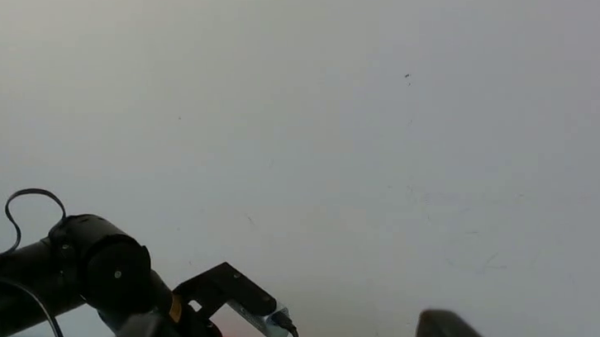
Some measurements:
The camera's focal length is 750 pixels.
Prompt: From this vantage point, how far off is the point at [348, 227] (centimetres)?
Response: Looks like 79.5cm.

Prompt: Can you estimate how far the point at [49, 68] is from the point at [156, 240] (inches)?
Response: About 9.5in.

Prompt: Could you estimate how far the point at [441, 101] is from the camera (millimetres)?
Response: Approximately 689mm.

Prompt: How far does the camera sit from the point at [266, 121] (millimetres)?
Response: The camera is 772mm from the point at [266, 121].

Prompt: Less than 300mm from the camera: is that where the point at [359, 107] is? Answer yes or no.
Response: No.

